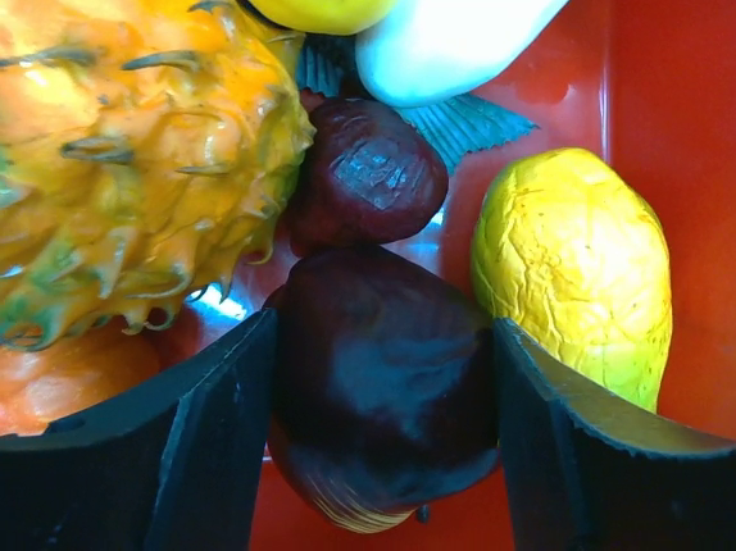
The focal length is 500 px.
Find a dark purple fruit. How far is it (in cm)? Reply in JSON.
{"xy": [372, 185], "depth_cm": 14.4}
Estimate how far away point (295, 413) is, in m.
0.130
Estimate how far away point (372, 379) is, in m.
0.123
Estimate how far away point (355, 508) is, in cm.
12.7
